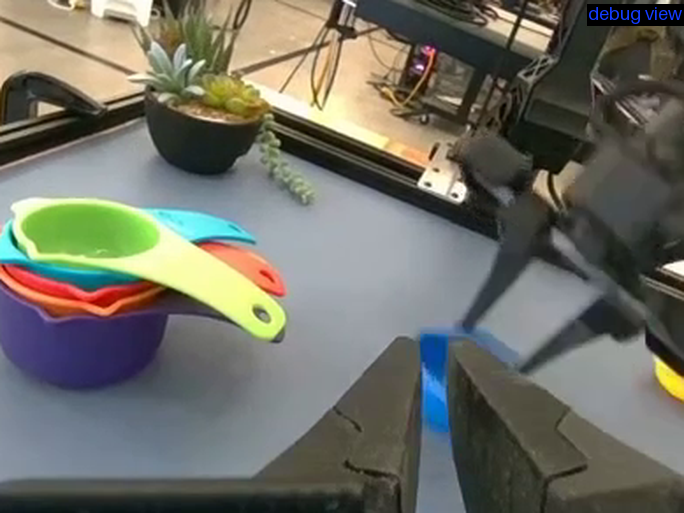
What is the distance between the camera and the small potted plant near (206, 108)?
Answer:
roughly 18.9 inches
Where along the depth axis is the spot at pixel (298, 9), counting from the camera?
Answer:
roughly 201.1 inches
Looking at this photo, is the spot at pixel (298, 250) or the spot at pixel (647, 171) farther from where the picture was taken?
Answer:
the spot at pixel (298, 250)
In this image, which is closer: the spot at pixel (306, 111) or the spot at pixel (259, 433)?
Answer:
the spot at pixel (259, 433)
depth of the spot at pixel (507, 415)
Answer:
roughly 2.8 inches
